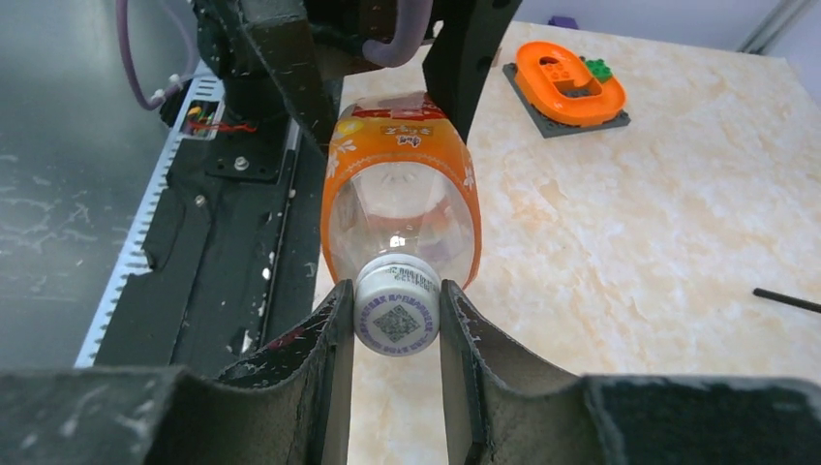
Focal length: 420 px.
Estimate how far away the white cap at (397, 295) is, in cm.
14.4
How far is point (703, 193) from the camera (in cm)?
49.5
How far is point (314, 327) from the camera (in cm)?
10.1
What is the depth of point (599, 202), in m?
0.465
